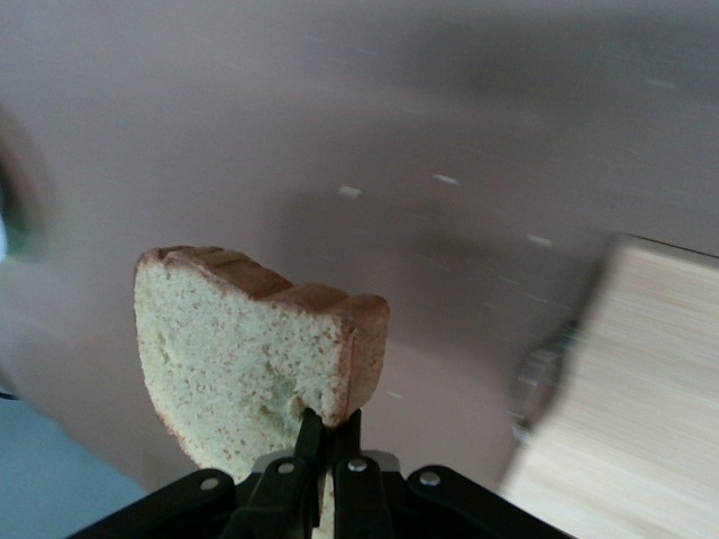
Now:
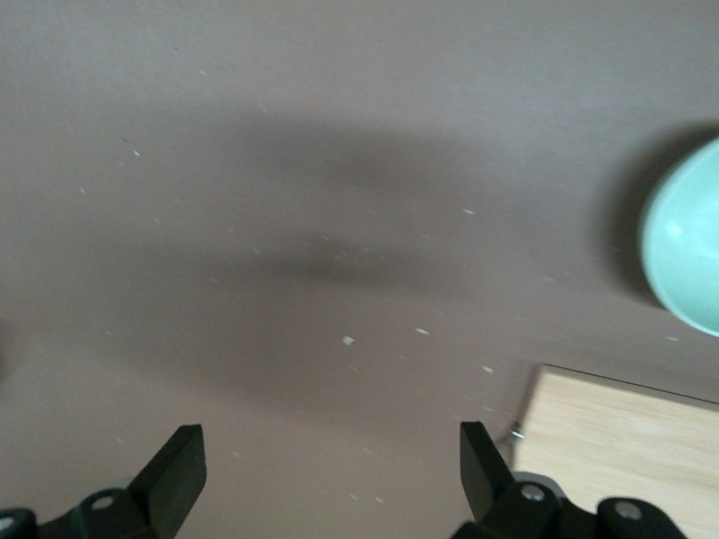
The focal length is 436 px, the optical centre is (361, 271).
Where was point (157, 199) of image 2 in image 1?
[125, 0]
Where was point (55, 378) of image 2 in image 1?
[85, 232]
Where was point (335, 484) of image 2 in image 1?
hidden
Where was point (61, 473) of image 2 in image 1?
[110, 326]
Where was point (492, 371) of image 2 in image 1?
[550, 244]
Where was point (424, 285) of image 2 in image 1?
[457, 107]
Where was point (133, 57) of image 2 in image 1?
out of view
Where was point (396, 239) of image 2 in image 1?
[415, 29]
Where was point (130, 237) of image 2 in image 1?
[111, 59]
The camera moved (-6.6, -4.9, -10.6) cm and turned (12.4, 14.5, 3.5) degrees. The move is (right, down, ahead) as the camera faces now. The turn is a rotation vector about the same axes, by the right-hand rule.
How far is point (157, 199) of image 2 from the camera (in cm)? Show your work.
In image 1: (125, 0)
Lens distortion: small
Corrected for the turn = (125, 0) rotated by (-12.4, -14.5, -3.5) degrees = (-21, 99)
Shift in x = -21 - 157 = -178 px
Pixels from centre = -21 - 361 = -382 px
Depth = (focal length * move right - pixels from centre * move ahead) / shift = (436 * (-6.6) - (-382) * (-10.6)) / (-178) = (-2877.6 - 4049.2) / (-178) = -6926.8 / (-178) = 38.9 cm
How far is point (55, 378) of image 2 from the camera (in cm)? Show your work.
In image 1: (85, 232)
Lens distortion: small
Corrected for the turn = (85, 232) rotated by (-12.4, -14.5, -3.5) degrees = (-107, 354)
Shift in x = -107 - 55 = -162 px
Pixels from centre = -107 - 361 = -468 px
Depth = (focal length * move right - pixels from centre * move ahead) / shift = (436 * (-6.6) - (-468) * (-10.6)) / (-162) = (-2877.6 - 4960.8) / (-162) = -7838.4 / (-162) = 48.4 cm
